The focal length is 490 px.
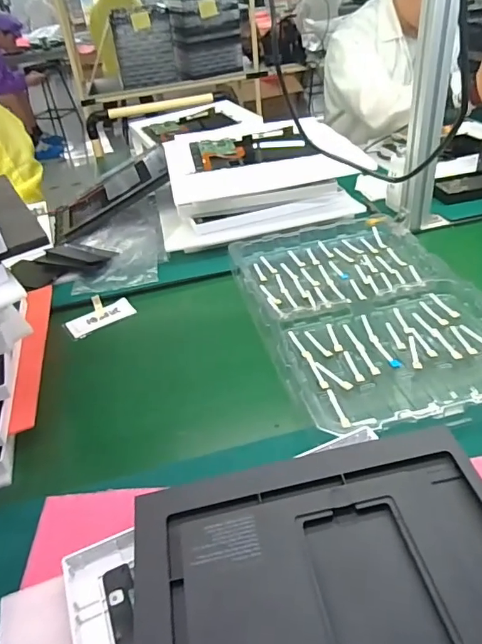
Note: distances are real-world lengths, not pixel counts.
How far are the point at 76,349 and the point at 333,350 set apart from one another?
386 millimetres

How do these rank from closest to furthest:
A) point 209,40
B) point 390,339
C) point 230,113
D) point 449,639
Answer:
point 449,639
point 390,339
point 230,113
point 209,40

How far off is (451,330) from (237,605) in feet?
1.511

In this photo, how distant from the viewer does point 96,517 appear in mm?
469

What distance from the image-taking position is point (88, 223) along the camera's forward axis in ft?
3.340

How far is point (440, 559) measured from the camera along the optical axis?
1.202 ft

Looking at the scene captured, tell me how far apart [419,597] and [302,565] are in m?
0.085

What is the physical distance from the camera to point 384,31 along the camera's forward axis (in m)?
1.222

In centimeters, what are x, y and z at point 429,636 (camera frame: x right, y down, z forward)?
(12.8, 21.4, 32.7)

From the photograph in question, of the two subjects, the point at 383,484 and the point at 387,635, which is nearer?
the point at 387,635

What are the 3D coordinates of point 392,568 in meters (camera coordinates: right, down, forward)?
(0.115, 0.186, 0.365)

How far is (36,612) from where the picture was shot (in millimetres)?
388

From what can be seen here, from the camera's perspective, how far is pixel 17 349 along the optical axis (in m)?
0.673

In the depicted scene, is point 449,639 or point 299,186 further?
point 299,186

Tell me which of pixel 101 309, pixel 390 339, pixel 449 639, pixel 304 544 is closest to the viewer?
pixel 449 639

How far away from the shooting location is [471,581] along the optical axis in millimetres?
353

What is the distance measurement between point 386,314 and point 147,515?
44.4cm

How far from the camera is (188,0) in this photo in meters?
2.340

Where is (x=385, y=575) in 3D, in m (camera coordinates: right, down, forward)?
(0.108, 0.190, 0.362)

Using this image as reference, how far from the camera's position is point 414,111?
80.7 centimetres

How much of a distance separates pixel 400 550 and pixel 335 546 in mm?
49

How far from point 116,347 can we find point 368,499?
484mm
